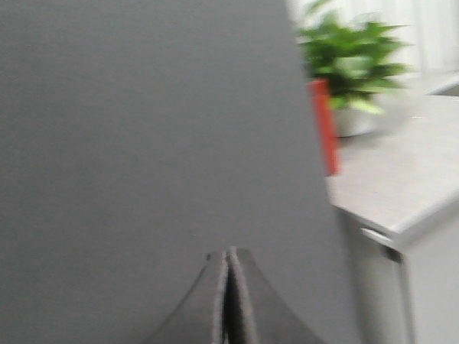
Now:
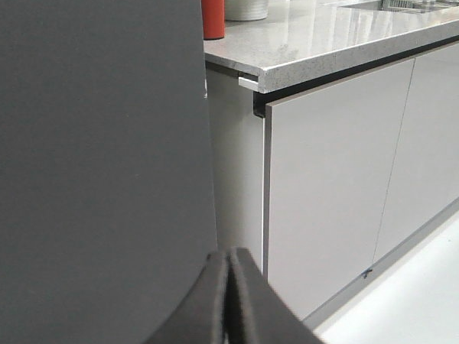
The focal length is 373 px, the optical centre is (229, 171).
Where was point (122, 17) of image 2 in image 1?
[272, 240]
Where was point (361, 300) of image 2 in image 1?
out of view
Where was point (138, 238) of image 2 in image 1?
out of view
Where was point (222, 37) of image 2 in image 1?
[338, 172]
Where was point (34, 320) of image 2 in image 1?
out of view
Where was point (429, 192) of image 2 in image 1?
out of view
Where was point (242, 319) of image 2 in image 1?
on the gripper
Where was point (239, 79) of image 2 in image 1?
[364, 230]
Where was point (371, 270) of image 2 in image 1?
out of view
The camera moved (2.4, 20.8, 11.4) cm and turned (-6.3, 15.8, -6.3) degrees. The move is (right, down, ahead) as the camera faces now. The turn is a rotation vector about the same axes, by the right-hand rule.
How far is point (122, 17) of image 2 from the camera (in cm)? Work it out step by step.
Same point in image 1: (272, 240)
Lens distortion: small
With the camera's turn undone = (272, 240) rotated by (6.3, -15.8, 6.3) degrees = (163, 197)
Parallax in y = 197 - 17 = 180 px
Pixels from centre = 197 - 171 = 26 px
Depth = (focal length * move down - pixels from centre * move ahead) / parallax = (373 * 20.8 - 26 * 11.4) / 180 = (7758.4 - 296.4) / 180 = 7462 / 180 = 41.5 cm
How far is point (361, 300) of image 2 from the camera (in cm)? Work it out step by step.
Same point in image 1: out of view, so can't triangulate
Depth ≈ 111.3 cm
